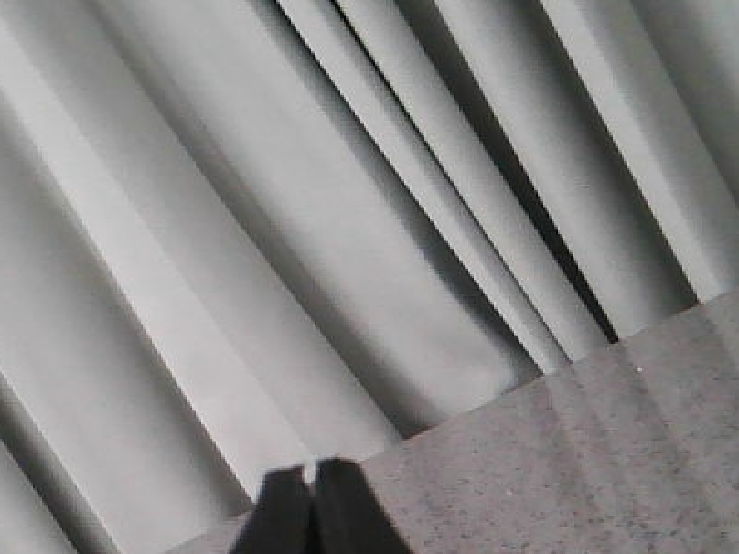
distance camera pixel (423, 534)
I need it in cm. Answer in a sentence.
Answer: The range from the camera to pixel (423, 534) is 49 cm.
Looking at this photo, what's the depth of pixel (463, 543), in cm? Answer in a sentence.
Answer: Measured from the camera, pixel (463, 543) is 46 cm away.
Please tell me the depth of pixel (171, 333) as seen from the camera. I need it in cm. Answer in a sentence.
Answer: The camera is separated from pixel (171, 333) by 67 cm.
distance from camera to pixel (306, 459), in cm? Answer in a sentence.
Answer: Judging by eye, pixel (306, 459) is 67 cm from the camera.
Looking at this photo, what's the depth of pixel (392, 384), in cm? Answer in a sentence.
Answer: Measured from the camera, pixel (392, 384) is 71 cm away.
